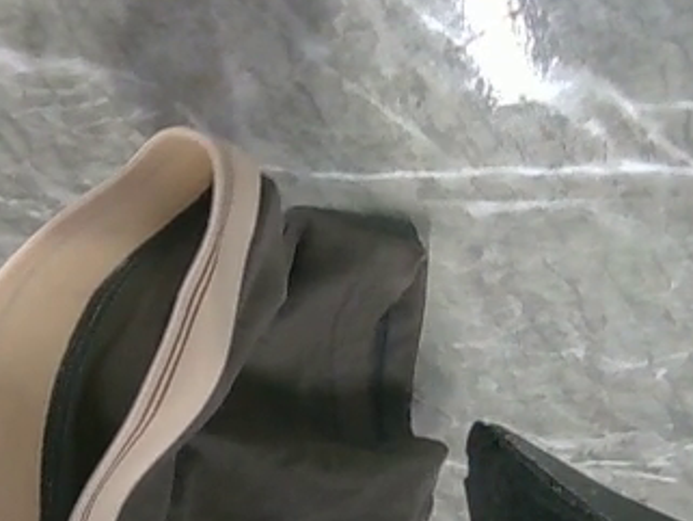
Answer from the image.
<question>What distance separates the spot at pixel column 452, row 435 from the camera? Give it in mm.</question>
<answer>339 millimetres</answer>
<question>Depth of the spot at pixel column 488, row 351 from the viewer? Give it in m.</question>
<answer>0.308 metres</answer>
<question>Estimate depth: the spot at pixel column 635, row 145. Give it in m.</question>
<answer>0.253 metres</answer>
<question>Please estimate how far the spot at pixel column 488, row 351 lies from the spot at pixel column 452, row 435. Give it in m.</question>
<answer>0.049 metres</answer>
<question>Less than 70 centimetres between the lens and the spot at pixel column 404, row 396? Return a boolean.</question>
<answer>true</answer>
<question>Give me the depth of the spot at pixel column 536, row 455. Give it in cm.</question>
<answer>12.6 centimetres</answer>
